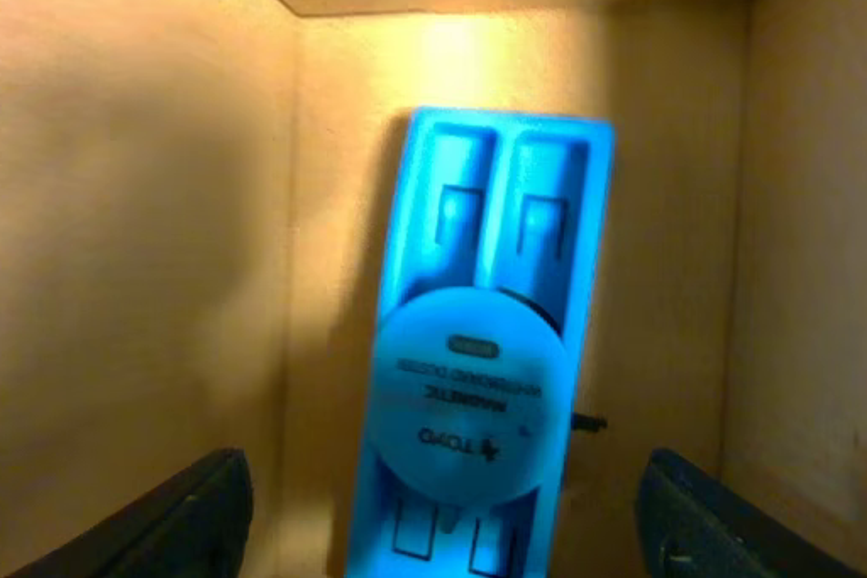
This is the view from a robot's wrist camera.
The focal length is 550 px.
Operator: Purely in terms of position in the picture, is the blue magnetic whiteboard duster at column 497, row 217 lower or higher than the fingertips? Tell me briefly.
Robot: The blue magnetic whiteboard duster at column 497, row 217 is higher in the picture.
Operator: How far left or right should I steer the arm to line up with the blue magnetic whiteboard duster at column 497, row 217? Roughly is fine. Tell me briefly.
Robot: About 15 mm right.
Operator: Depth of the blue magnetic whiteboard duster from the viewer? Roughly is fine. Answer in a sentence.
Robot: That's 138 mm.
